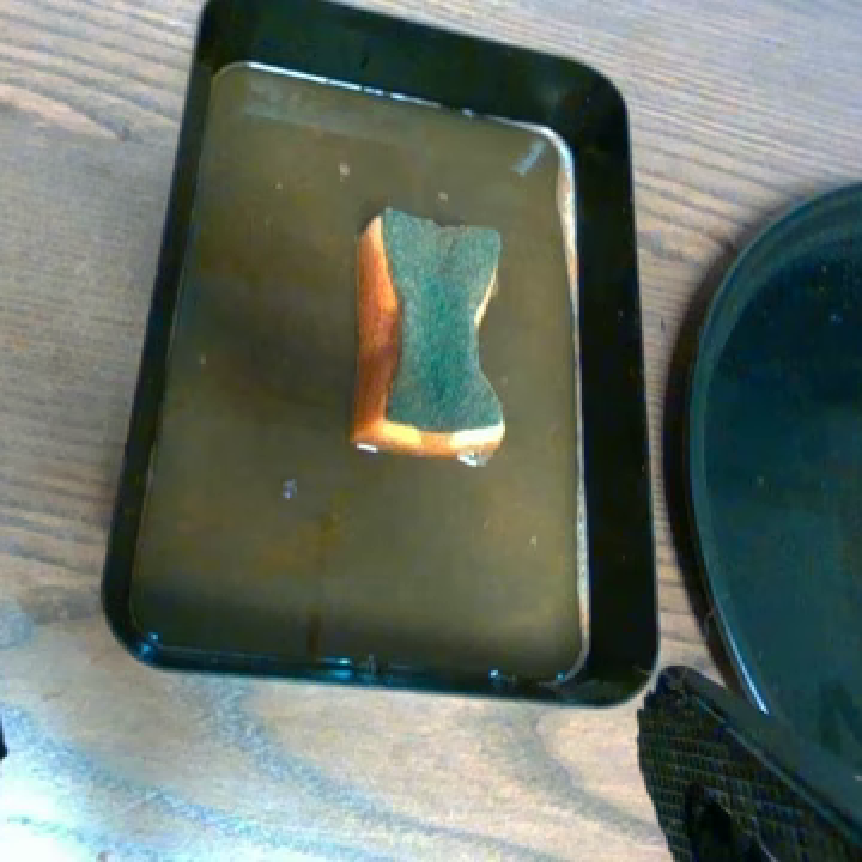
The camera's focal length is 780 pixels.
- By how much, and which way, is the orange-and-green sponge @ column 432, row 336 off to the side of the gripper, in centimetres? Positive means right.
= 4.1
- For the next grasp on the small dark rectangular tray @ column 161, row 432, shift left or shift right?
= left
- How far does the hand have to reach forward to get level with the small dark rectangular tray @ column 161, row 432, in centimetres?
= 18.5
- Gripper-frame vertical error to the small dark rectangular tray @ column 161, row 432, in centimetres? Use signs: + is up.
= -5.3
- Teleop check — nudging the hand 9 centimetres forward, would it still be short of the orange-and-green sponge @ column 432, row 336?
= Yes
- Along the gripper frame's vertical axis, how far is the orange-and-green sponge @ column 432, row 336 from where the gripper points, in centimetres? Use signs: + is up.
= -2.3
